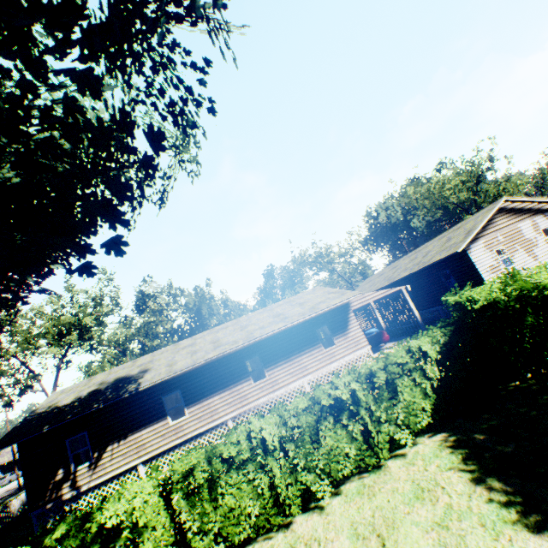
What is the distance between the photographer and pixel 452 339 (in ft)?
26.6

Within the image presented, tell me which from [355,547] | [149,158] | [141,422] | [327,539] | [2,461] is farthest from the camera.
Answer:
[2,461]

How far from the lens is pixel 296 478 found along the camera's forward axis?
22.0ft

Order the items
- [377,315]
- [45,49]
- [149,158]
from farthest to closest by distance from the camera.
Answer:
[377,315] → [149,158] → [45,49]

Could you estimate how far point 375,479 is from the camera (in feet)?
21.5

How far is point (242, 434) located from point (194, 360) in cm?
1006

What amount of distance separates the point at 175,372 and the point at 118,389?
11.5 ft

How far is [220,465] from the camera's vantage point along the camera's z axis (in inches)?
239

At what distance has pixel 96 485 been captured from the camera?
555 inches

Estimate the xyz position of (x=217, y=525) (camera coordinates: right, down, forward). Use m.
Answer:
(-1.22, 5.36, 5.85)

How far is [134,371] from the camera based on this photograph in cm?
1781

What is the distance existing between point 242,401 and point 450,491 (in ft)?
41.7

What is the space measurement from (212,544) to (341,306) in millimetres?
14980

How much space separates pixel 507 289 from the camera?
6262mm

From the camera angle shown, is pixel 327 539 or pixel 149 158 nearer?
pixel 327 539

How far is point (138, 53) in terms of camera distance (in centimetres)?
502

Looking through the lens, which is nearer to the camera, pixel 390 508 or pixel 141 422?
pixel 390 508

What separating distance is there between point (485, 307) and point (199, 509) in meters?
8.59

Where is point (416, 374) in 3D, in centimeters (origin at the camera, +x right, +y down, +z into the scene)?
(403, 284, 774)

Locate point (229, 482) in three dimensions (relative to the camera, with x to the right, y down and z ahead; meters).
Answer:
(-1.03, 4.76, 6.25)

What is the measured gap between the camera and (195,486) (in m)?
6.18

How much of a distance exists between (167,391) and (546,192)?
9191cm

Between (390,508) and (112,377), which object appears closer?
(390,508)
